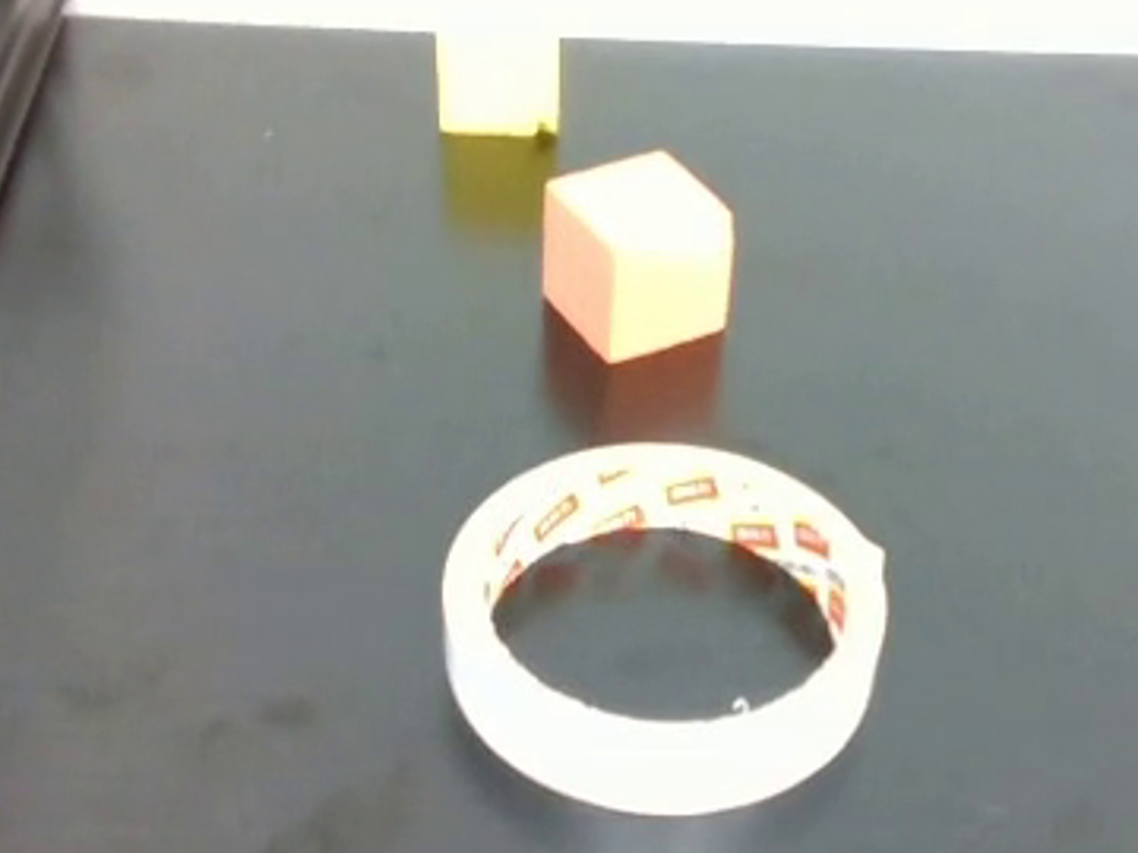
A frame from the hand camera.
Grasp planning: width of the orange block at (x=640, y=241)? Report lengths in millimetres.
I'd put it at 49 millimetres.
